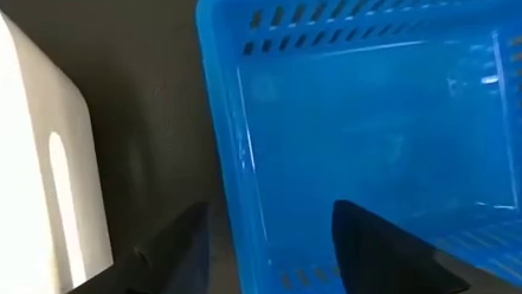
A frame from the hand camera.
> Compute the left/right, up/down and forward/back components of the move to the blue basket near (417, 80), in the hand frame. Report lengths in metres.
Right by 0.068 m; up by 0.028 m; forward by 0.080 m.
